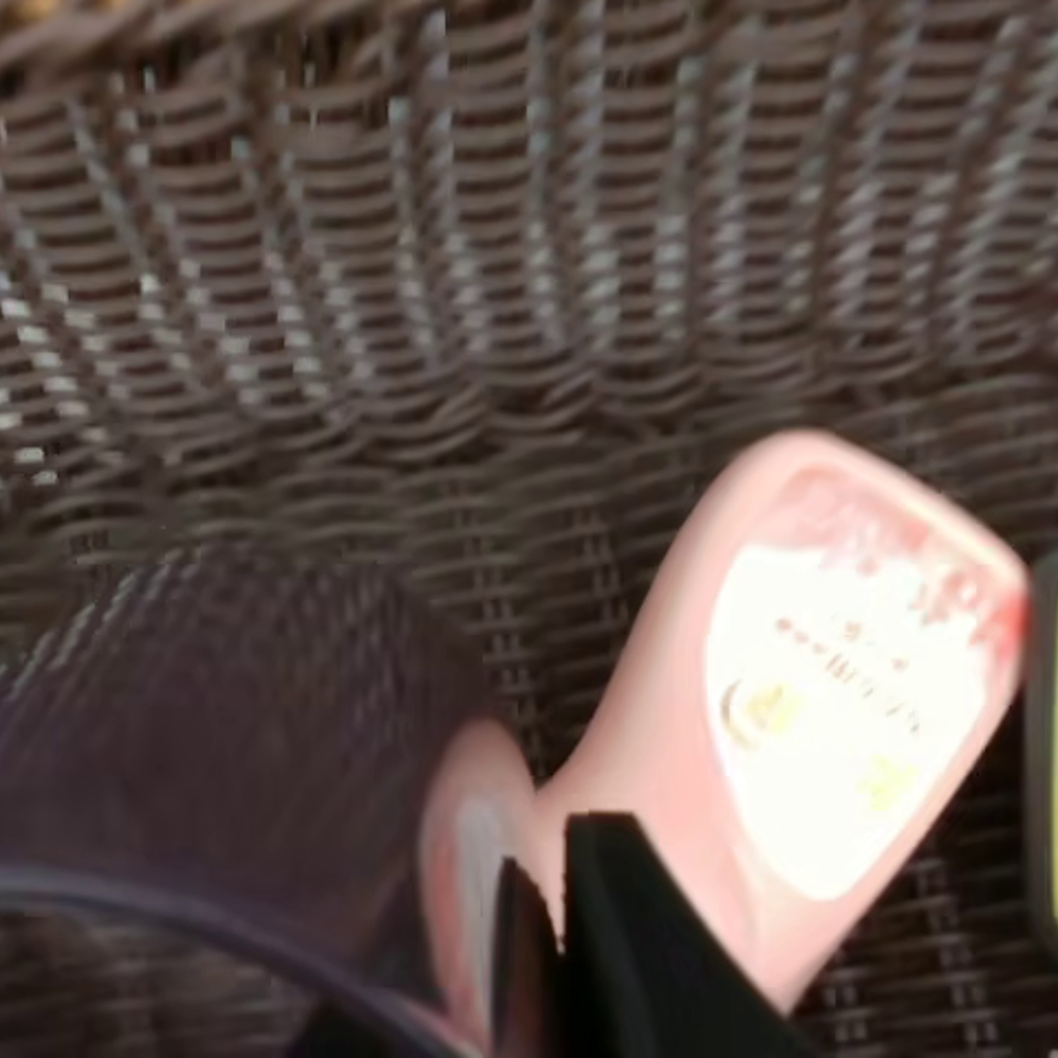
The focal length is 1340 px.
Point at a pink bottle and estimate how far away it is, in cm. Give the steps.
Pixel: (814, 682)
Edges: (636, 624), (917, 840)
Apparent size = √((917 - 636)² + (840 - 624)²) = 354 px
True size ≈ 4.8 cm
Distance = focal length × true size / apparent size = 1340 × 4.8 / 354 = 18.2 cm
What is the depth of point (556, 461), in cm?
25.2
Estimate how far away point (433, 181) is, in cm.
21.6
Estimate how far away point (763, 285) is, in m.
0.250
